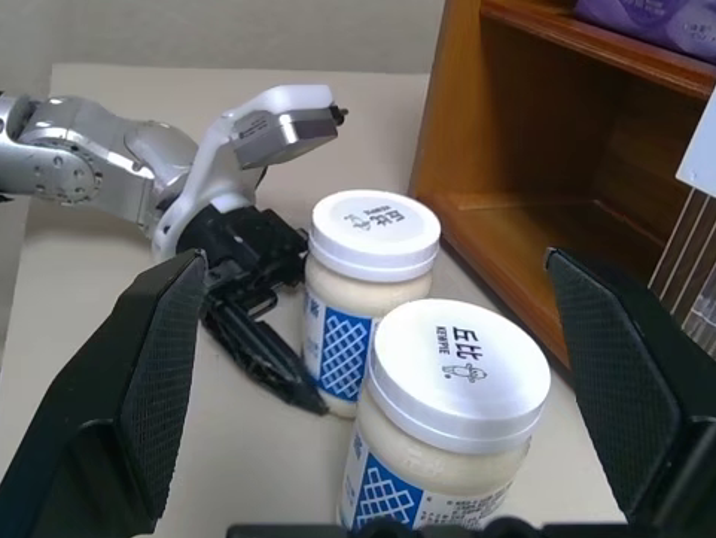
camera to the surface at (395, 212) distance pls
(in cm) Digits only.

23.6

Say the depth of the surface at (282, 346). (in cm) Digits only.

25.5

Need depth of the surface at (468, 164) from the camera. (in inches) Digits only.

14.7

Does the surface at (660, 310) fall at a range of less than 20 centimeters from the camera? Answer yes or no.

yes

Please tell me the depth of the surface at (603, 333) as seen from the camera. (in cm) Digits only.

8.9

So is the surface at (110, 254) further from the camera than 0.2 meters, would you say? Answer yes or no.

yes

